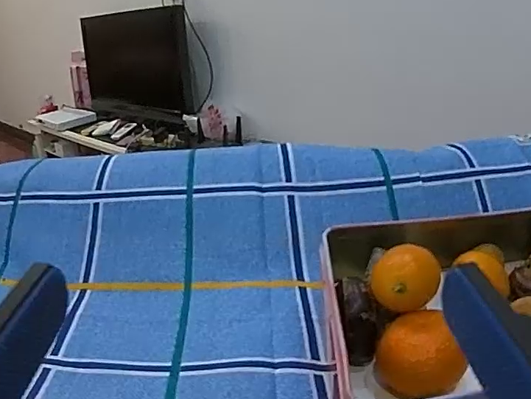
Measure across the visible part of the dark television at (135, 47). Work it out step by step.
Actual span ≈ 43.8 cm
Edges: (131, 10), (143, 108)
Span in pixels = sqrt((143 - 131)^2 + (108 - 10)^2) = 99 px
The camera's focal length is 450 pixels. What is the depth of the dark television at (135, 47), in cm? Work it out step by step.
Distance = focal length * actual span / span in pixels = 450 * 43.8 / 99 = 199.1 cm
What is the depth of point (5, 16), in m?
3.303
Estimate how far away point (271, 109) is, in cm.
169.1
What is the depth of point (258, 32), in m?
1.642
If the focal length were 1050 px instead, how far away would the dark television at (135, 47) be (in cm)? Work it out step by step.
Distance = focal length * actual span / span in pixels = 1050 * 43.8 / 99 = 464.5 cm
